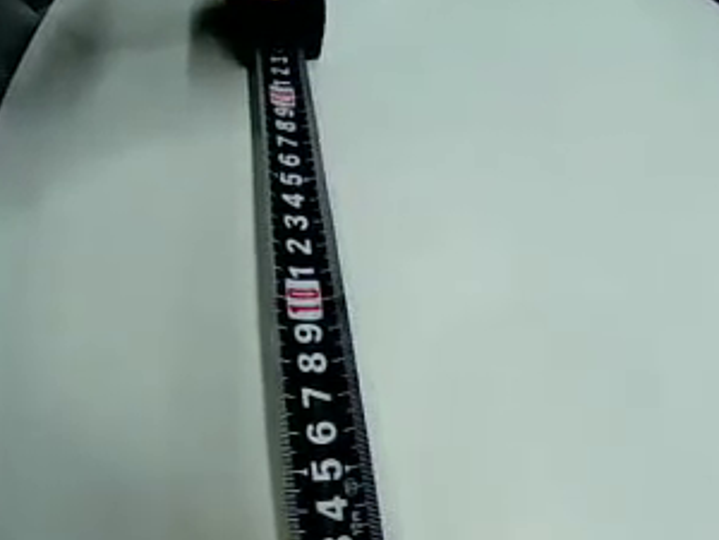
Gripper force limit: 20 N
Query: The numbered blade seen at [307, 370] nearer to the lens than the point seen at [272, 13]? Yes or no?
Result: yes
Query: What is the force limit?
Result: 20 N
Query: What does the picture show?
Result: A black strip marked with white numbers, like a tape measure, stretches across a pale surface from a dark object at the top.
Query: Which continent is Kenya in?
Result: Kenya is in Africa.
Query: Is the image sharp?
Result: No, it looks somewhat blurry and low in resolution.
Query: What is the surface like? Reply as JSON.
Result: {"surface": "smooth and plain", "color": "pale greenish white"}
